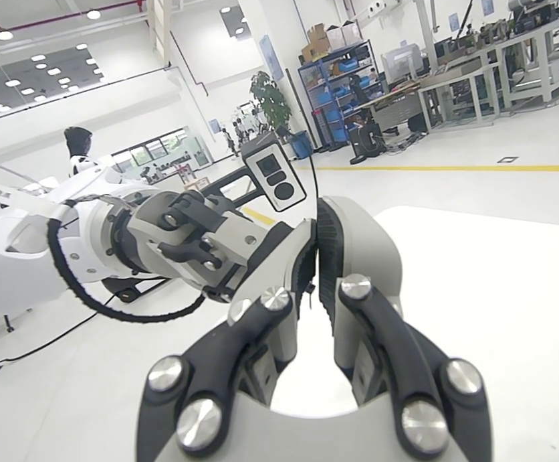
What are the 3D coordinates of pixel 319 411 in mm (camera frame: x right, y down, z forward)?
(54, 226, 385)

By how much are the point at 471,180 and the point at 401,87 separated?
212.4cm

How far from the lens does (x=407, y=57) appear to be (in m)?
3.676

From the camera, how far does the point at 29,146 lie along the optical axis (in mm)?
6340

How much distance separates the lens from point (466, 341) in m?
0.369

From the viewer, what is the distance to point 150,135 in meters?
6.891

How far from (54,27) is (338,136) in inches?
243.31

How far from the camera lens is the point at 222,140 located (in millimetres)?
6980

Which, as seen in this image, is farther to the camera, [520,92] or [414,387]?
[520,92]

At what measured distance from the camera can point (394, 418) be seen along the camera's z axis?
5.9 centimetres

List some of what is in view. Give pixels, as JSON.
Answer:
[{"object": "zip tie", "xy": [316, 185]}]

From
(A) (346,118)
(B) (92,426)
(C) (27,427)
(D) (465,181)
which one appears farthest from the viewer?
(A) (346,118)

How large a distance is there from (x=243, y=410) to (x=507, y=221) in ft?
2.119

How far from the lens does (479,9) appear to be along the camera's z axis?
3582 millimetres

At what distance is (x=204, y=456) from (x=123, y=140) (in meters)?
7.736

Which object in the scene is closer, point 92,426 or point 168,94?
point 92,426

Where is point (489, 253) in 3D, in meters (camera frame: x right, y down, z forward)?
(0.371, 0.039, 0.483)

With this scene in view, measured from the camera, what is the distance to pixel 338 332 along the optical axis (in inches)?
3.51
